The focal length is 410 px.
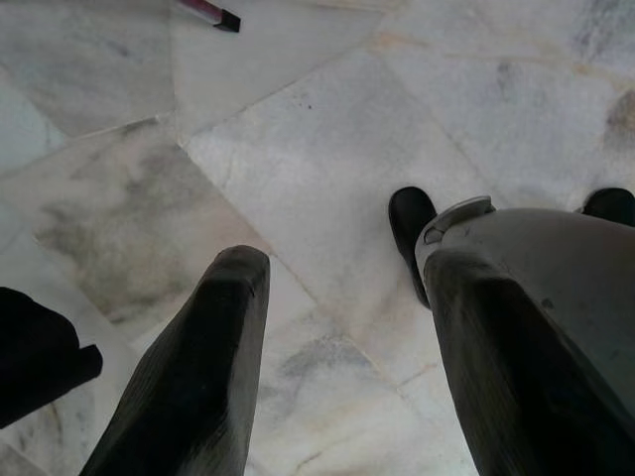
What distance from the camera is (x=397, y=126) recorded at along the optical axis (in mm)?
608

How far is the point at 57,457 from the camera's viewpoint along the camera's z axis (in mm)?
749

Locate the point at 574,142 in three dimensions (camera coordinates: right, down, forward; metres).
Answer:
(0.370, -0.141, 0.588)

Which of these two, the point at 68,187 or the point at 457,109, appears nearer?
the point at 457,109

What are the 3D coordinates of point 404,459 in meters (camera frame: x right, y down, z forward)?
(0.137, 0.368, 0.670)

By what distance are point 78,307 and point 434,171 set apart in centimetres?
64.1

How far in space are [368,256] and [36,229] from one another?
1.878 feet

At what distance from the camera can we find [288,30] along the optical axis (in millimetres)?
604

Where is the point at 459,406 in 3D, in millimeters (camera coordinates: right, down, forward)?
(29, 35, 84)

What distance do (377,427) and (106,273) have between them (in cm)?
52.6

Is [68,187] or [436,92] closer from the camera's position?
[436,92]

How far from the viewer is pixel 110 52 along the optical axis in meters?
0.636

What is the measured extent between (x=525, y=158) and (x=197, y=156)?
501mm

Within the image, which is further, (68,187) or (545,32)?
(68,187)

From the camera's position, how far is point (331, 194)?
2.064ft

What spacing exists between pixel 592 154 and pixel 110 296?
798mm

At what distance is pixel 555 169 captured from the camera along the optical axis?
1.951 feet

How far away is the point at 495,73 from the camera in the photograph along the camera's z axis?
588 millimetres

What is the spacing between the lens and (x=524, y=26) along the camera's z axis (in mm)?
577

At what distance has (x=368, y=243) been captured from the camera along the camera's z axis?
63.2 centimetres

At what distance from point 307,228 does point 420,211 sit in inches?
6.89
